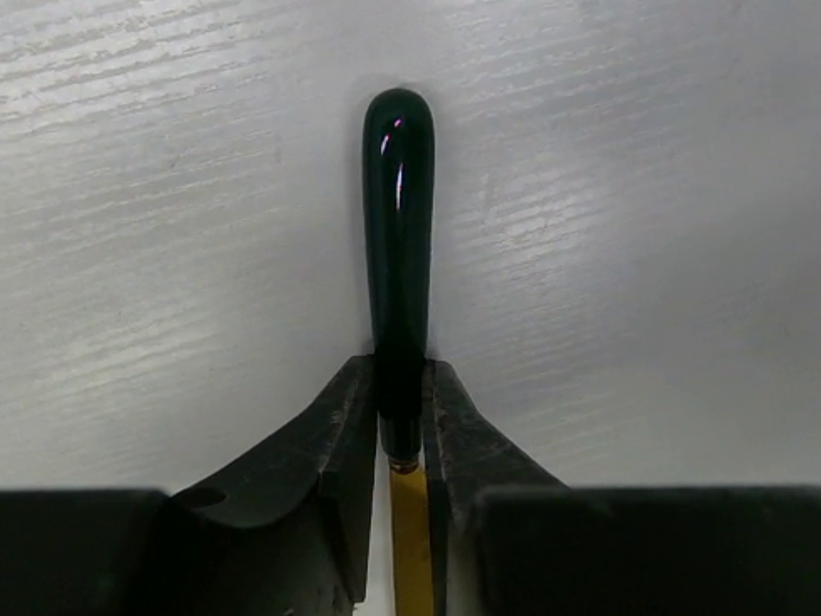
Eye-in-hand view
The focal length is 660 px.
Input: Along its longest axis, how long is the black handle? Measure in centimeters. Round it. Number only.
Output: 8
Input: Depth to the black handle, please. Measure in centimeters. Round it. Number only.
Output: 12
